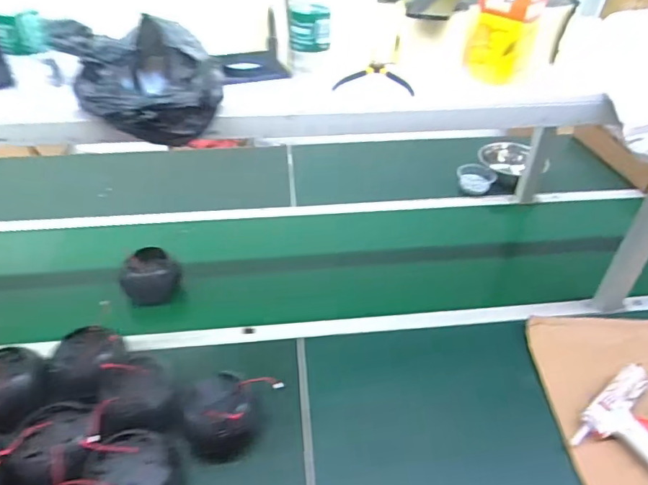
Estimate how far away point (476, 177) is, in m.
1.345
